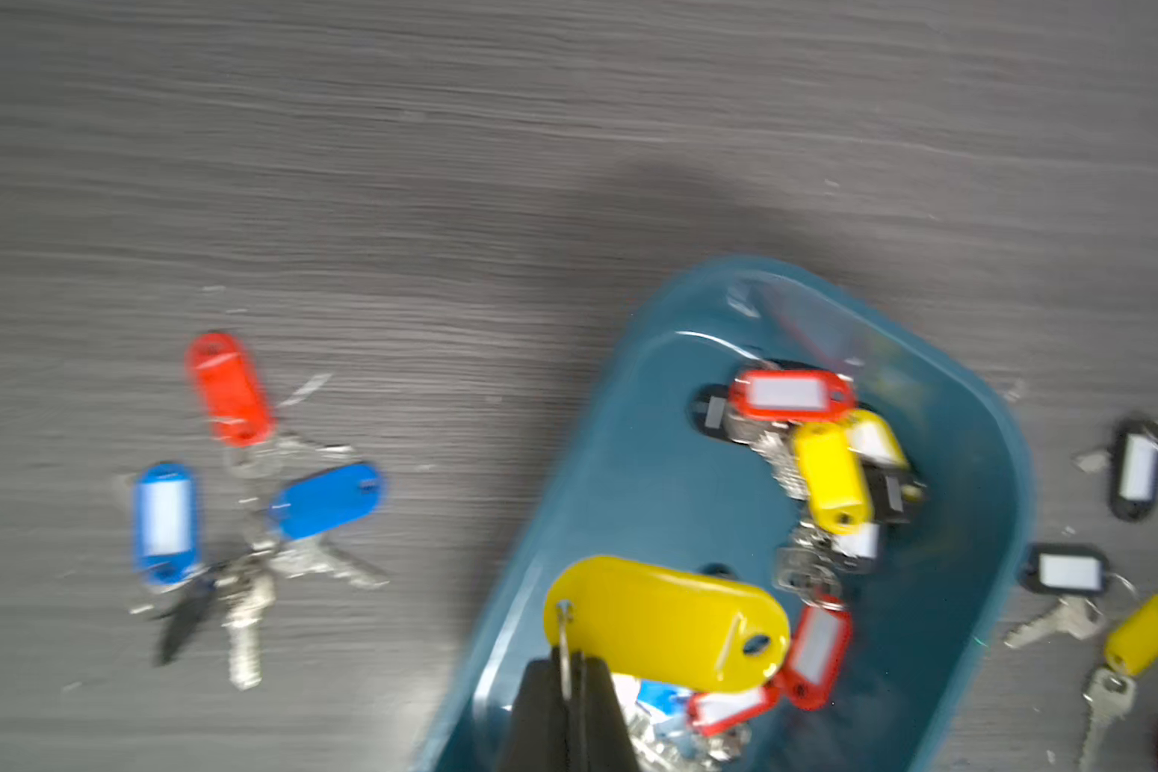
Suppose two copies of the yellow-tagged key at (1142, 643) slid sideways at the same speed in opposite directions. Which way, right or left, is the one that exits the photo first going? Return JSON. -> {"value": "right"}
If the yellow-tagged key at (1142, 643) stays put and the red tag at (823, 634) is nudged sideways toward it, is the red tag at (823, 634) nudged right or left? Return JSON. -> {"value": "right"}
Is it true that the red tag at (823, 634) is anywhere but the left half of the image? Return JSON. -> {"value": "yes"}
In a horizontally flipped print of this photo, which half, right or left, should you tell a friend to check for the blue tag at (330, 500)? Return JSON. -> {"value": "right"}
